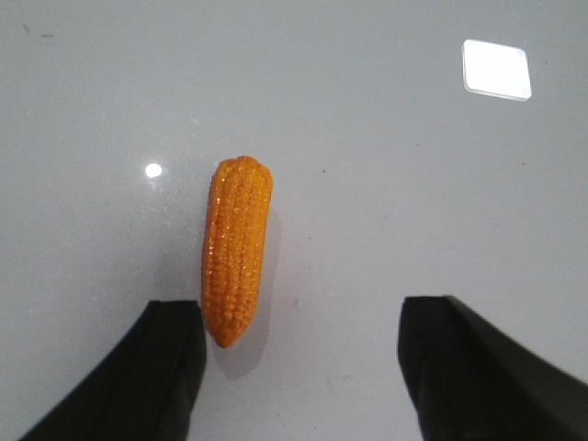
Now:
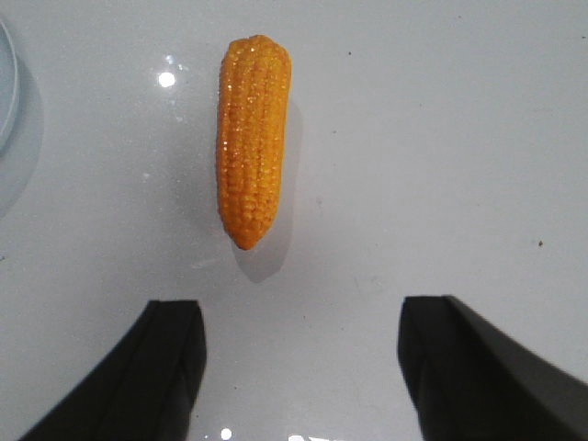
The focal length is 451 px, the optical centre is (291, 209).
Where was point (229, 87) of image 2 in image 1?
[217, 200]
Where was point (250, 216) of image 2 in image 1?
[230, 315]
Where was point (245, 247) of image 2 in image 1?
[224, 345]
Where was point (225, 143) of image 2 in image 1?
[211, 248]
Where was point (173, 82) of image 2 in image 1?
[166, 191]
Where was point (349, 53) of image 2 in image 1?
[323, 171]
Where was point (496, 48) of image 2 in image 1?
[447, 171]
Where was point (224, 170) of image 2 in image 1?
[209, 272]
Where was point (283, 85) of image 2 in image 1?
[264, 199]
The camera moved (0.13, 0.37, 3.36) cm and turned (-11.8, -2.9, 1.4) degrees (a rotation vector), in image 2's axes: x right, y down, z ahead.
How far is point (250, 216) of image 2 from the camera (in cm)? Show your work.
In image 1: (230, 315)
Lens distortion: small
Without the rotation = (230, 315) rotated by (11.8, 2.9, -1.4) degrees = (256, 221)
Shift in x = 256 - 250 = 6 px, too small to triangulate
Depth ≈ 26.8 cm
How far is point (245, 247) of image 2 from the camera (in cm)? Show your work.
In image 1: (224, 345)
Lens distortion: small
Without the rotation = (224, 345) rotated by (11.8, 2.9, -1.4) degrees = (251, 249)
Shift in x = 251 - 245 = 6 px, too small to triangulate
Depth ≈ 27.6 cm
